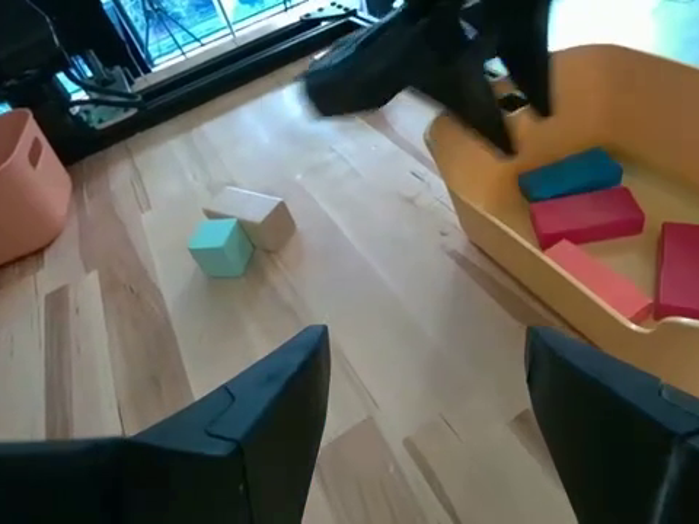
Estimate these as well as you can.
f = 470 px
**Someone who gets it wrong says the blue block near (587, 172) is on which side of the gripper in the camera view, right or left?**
left

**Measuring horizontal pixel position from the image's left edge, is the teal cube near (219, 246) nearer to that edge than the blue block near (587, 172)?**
yes

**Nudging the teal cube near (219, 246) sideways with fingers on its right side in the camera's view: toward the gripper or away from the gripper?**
away from the gripper

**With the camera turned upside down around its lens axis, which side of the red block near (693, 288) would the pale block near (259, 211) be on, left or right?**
right

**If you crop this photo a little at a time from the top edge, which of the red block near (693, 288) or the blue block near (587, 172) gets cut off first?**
the blue block

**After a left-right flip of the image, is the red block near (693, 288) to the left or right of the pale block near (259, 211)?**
left

